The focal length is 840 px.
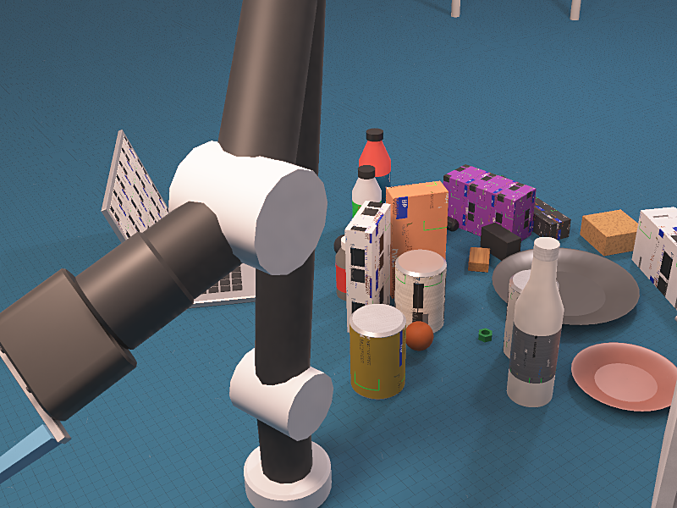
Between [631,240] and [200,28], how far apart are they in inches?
68.59

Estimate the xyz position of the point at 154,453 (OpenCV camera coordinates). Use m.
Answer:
(-0.229, 0.248, 1.039)

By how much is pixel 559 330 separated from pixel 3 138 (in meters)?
1.425

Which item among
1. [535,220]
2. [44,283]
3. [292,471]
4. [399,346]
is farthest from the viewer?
[535,220]

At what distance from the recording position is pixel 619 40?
8.136ft

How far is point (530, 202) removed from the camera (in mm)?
1442

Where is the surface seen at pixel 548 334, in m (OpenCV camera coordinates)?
(0.261, 0.099, 1.037)

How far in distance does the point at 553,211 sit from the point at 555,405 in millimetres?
487

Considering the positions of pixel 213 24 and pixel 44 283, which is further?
pixel 213 24

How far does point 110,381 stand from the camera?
563 millimetres

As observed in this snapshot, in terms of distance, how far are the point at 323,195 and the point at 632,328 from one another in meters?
0.798

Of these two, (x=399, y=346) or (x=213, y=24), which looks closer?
(x=399, y=346)

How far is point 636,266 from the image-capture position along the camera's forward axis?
139.0cm

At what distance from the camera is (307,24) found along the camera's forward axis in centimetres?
64.4

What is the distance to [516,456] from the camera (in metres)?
1.019

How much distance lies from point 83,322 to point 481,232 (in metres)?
1.018

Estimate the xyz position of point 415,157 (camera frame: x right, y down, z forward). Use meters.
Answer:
(0.164, -0.205, 1.787)

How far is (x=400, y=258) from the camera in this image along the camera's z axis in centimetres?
121.6

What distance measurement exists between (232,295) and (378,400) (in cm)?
32.8

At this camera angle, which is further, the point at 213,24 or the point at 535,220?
the point at 213,24

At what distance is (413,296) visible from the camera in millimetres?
1198

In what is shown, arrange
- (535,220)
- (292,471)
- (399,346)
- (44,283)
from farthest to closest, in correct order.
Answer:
1. (535,220)
2. (399,346)
3. (292,471)
4. (44,283)

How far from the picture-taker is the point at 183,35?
2639 millimetres
